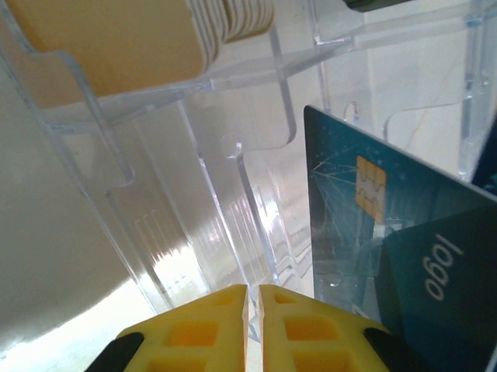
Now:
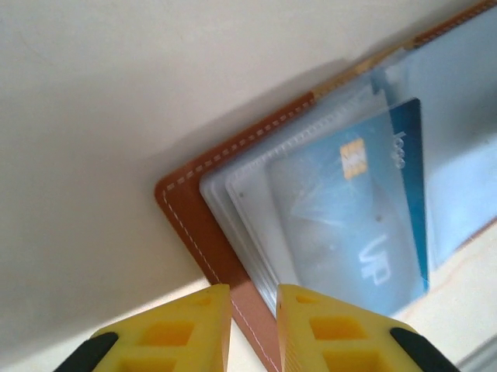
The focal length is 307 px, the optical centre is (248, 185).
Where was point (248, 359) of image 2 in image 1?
out of view
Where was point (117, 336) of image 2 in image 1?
on the gripper
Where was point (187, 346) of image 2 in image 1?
on the gripper
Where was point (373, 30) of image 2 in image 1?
out of view
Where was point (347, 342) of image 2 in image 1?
on the gripper
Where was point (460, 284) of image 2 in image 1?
out of view
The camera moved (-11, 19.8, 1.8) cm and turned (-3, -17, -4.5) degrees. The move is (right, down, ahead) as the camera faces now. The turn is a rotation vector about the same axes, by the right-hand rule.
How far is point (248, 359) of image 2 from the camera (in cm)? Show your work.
Same point in image 1: out of view, so can't triangulate
Estimated depth ≈ 12.5 cm
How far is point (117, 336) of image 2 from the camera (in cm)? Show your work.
Same point in image 1: it moves with the camera, so can't triangulate
Estimated depth ≈ 6.2 cm
